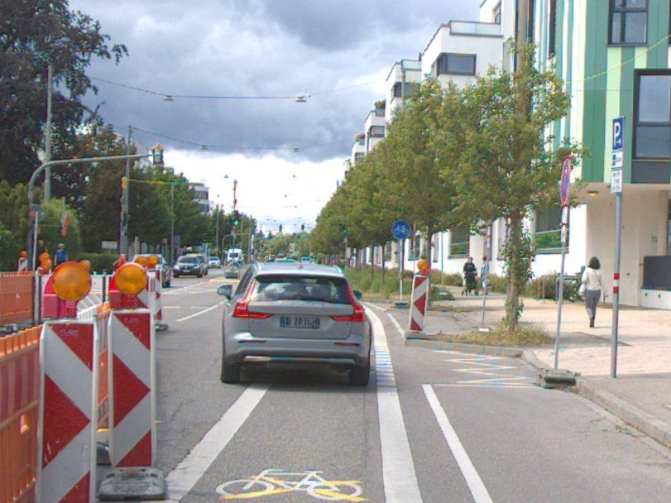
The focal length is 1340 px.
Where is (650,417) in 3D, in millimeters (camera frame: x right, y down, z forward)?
(3151, 1587, 13127)

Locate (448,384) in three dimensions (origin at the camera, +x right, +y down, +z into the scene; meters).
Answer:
(1.52, 1.69, 17.86)

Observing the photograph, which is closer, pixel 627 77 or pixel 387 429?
pixel 387 429

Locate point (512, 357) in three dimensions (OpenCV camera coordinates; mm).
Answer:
(3094, 1781, 23201)

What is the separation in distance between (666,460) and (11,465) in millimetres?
5919

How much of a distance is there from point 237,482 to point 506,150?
1676cm

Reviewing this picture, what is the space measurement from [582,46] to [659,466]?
30.2m

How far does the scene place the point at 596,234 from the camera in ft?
163

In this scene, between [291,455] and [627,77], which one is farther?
[627,77]

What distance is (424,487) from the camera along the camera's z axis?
954cm

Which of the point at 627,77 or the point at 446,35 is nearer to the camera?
the point at 627,77

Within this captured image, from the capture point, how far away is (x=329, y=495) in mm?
9234

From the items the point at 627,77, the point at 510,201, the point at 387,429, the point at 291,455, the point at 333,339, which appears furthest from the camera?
the point at 627,77

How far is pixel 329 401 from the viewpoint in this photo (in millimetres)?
15449

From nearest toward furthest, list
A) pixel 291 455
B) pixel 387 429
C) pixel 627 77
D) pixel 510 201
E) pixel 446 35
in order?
pixel 291 455 < pixel 387 429 < pixel 510 201 < pixel 627 77 < pixel 446 35

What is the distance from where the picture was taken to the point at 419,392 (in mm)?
16691

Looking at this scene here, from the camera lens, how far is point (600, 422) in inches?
540

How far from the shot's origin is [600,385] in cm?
1650

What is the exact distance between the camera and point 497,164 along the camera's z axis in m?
25.9

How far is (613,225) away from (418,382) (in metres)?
30.3

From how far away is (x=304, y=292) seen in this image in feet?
52.2

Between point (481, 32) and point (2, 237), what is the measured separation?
29.4 meters

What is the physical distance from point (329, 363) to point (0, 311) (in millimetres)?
11911
